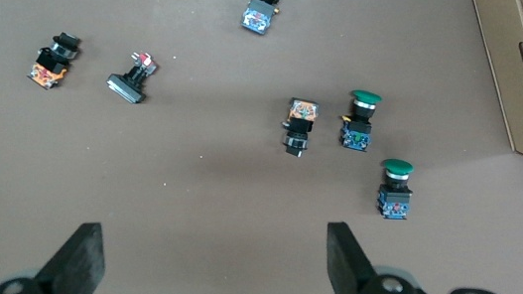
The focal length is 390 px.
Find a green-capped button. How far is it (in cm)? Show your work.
Location: (397, 166)
Opposite edges: (383, 164), (413, 169)
Span in pixels = √((413 − 383)² + (169 − 164)²) = 30 px
Physical span ≈ 3.9 cm
Distance from the camera = focal length × physical span ÷ span in pixels = 390 × 3.9 ÷ 30 = 50.7 cm
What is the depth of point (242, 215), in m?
0.562
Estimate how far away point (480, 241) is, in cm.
56.2
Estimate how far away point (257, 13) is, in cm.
49.5
